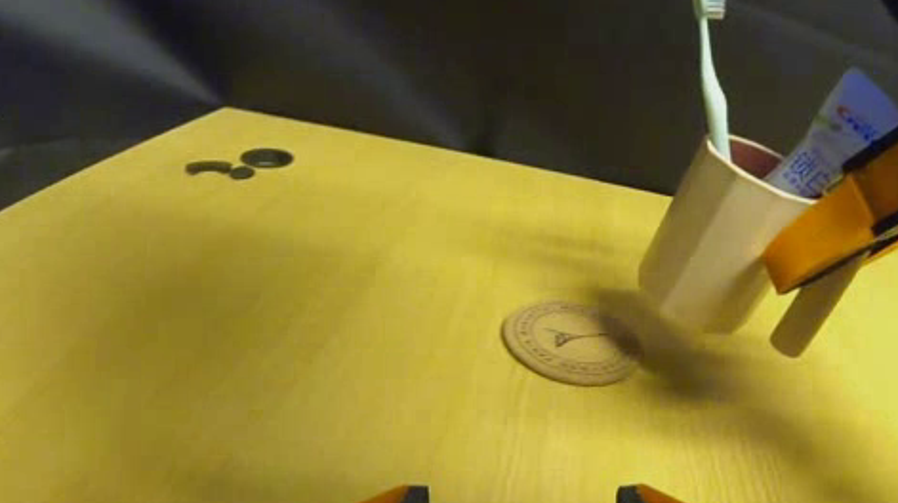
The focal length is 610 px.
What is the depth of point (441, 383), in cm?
32.0
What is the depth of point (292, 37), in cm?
59.4
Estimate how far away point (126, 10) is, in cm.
53.2
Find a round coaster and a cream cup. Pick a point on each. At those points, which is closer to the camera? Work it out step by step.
Round coaster: at (569, 342), depth ≈ 38.3 cm
Cream cup: at (712, 241), depth ≈ 31.7 cm
Comparison: 31.7 < 38.3
Closer to the camera: cream cup
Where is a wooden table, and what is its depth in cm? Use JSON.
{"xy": [176, 345], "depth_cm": 28.7}
